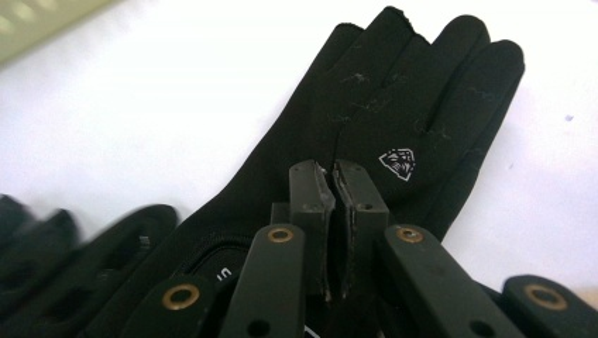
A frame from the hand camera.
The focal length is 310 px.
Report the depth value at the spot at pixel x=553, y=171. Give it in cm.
13.8 cm
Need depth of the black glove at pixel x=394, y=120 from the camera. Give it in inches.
5.1 in
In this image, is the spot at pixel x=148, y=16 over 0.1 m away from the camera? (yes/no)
yes
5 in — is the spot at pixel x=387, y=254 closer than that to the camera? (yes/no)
yes
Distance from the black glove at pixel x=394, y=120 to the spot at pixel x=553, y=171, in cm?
7.9 cm
